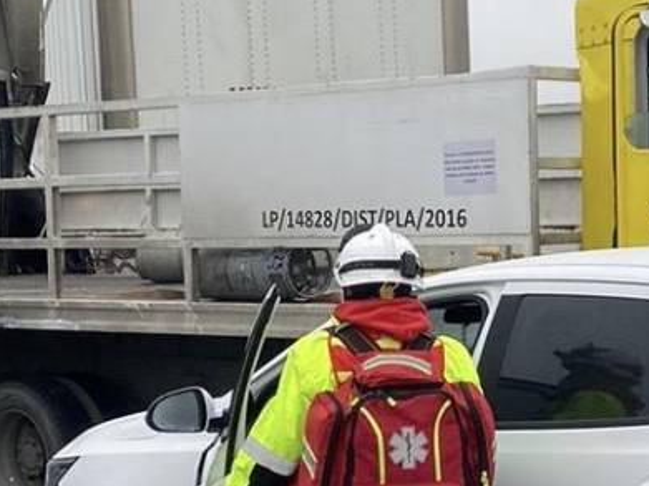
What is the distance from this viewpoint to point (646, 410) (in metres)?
4.99

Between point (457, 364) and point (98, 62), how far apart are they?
21.7 ft

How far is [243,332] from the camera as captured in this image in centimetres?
913

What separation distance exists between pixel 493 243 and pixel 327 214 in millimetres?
1003

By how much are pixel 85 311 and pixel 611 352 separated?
5.31 m

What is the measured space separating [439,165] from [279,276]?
1197 millimetres

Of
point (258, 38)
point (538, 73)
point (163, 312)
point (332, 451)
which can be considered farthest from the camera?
point (258, 38)

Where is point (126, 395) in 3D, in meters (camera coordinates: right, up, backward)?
(-1.17, -0.91, -10.33)

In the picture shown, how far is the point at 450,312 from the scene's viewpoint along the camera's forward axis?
5.69m

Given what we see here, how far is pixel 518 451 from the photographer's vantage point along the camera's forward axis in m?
5.21

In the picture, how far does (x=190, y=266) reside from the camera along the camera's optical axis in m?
9.23

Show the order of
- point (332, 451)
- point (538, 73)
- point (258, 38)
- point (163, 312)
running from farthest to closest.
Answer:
1. point (258, 38)
2. point (163, 312)
3. point (538, 73)
4. point (332, 451)

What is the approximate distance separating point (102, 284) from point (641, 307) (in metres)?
6.10

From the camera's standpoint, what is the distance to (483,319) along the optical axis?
5554 millimetres

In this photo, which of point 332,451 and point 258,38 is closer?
point 332,451

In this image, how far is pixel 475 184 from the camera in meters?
7.99

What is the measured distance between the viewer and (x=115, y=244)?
9761mm

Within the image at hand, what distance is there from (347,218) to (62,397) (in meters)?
2.75

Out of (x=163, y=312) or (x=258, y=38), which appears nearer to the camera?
(x=163, y=312)

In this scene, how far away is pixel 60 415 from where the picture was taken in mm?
10338

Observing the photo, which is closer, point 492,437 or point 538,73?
point 492,437

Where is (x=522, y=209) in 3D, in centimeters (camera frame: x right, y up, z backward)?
(90, 15, -782)

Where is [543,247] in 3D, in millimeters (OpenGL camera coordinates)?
(1036, -22, -8114)
